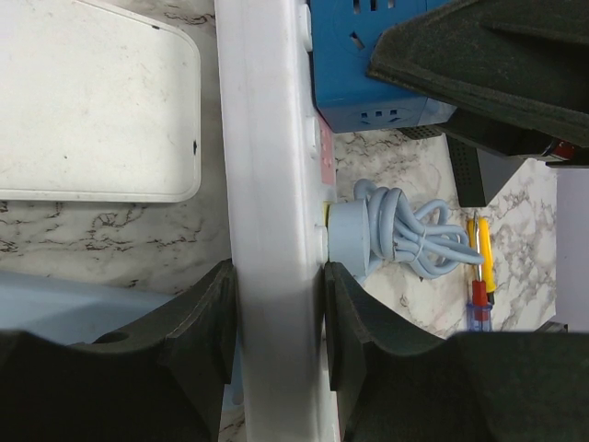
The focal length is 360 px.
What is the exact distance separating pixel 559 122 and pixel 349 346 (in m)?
0.094

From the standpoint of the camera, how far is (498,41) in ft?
0.381

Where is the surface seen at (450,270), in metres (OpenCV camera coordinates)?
(0.117, 0.034, 0.274)

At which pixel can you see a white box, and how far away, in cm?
[93,102], 12.2 cm

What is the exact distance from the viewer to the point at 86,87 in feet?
0.396

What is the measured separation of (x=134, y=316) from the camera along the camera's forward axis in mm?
133

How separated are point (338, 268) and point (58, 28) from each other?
123 mm

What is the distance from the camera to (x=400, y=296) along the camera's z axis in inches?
11.58

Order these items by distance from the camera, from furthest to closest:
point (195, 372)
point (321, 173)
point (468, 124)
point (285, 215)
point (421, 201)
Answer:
point (421, 201) → point (468, 124) → point (321, 173) → point (285, 215) → point (195, 372)

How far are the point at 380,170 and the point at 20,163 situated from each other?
0.219 metres

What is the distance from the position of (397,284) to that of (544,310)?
44.5cm

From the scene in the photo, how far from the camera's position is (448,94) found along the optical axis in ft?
0.400

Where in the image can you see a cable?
(405,235)

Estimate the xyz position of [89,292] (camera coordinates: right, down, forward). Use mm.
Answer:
(-77, 25, 132)

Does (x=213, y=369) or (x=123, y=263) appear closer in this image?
(x=213, y=369)

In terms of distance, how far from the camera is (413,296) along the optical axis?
307 mm

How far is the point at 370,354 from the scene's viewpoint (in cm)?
5.5

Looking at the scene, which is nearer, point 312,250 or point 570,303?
point 312,250

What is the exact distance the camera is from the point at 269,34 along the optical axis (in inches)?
4.90

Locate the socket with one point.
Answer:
[271, 138]
